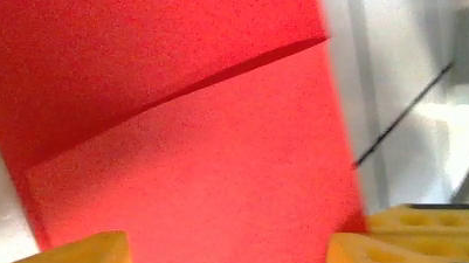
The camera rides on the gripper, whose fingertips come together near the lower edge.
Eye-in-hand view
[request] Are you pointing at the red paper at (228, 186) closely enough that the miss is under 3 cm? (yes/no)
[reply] yes
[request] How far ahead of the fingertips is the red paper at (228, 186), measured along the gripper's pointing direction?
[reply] 4.2 cm
